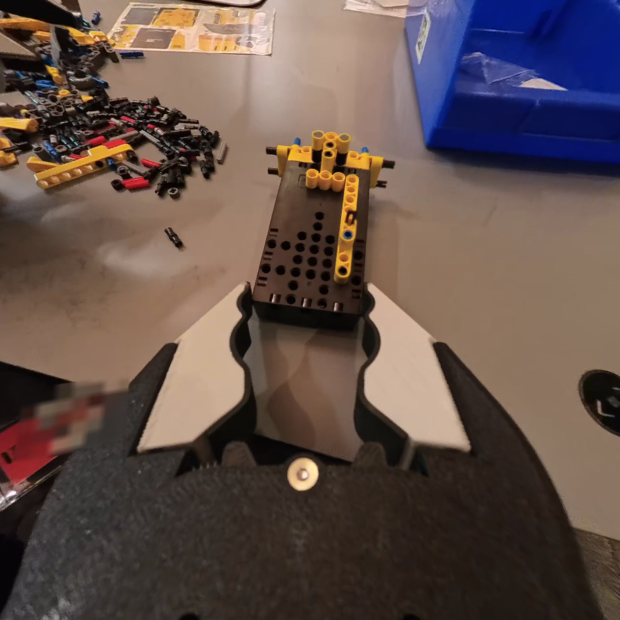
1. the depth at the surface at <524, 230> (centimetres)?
approximately 19.4 centimetres
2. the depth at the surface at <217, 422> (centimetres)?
approximately 6.6 centimetres
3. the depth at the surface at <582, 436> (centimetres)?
approximately 13.2 centimetres
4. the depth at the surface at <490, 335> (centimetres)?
approximately 15.6 centimetres
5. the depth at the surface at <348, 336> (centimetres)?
approximately 15.3 centimetres
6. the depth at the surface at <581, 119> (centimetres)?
approximately 18.5 centimetres
